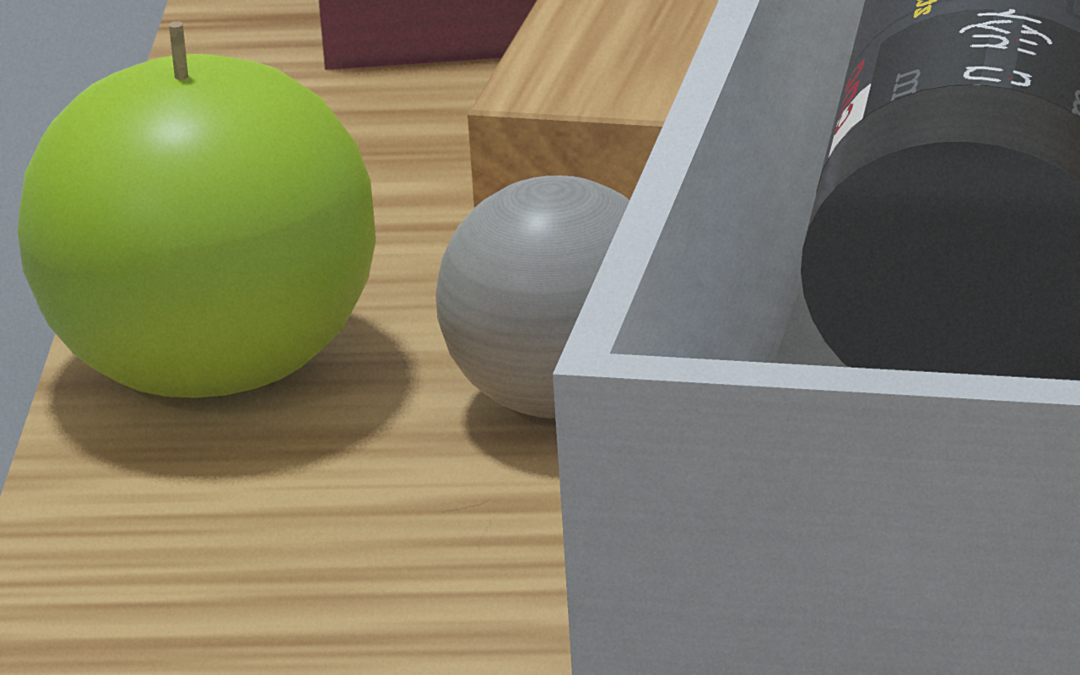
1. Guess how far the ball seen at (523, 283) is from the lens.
approx. 0.722 meters
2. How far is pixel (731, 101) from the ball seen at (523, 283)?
approx. 0.052 meters
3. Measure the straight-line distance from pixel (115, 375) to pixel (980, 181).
approx. 0.198 meters
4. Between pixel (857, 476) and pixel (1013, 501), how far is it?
approx. 0.023 meters
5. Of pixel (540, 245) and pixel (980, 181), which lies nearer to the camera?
pixel (980, 181)
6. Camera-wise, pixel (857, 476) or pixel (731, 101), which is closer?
pixel (857, 476)
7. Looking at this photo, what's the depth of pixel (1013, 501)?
approx. 0.601 meters
